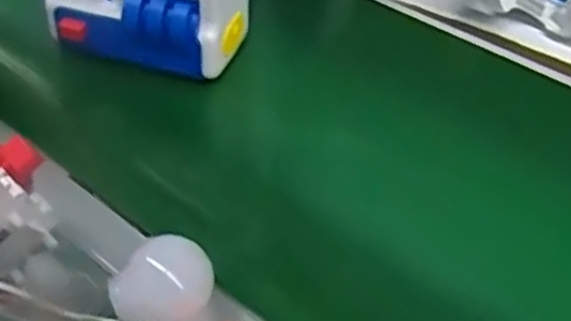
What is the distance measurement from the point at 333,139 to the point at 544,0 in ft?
1.677

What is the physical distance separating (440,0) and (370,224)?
57.5 cm

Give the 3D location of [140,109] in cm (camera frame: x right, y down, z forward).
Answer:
(-15.2, -5.3, 78.4)

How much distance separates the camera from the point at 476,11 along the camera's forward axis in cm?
81.3

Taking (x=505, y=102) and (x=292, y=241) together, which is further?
(x=292, y=241)

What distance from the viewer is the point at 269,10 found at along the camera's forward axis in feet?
3.700

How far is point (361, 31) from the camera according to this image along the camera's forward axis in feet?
3.774

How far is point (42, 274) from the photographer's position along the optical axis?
1.807 ft

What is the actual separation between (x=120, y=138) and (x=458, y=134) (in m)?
0.648

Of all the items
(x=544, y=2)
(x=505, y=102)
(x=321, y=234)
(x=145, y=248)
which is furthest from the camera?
(x=321, y=234)

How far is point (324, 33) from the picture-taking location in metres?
1.155

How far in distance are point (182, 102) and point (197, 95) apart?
1.7cm

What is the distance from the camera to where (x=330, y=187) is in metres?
1.288

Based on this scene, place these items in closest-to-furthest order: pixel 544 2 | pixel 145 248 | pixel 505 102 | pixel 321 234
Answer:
pixel 145 248, pixel 544 2, pixel 505 102, pixel 321 234

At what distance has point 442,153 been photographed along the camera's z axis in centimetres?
128.9

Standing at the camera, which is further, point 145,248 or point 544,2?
point 544,2

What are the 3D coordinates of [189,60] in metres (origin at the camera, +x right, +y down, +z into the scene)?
(-0.089, -0.093, 0.698)

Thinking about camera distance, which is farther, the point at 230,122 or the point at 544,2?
the point at 230,122

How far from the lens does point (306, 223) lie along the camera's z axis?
1.337 m

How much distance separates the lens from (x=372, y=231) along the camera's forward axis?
1370 millimetres

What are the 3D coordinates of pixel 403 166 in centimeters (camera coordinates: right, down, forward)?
(19.5, 0.9, 128.2)

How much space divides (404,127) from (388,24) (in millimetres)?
192

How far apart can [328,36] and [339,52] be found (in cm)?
3.2
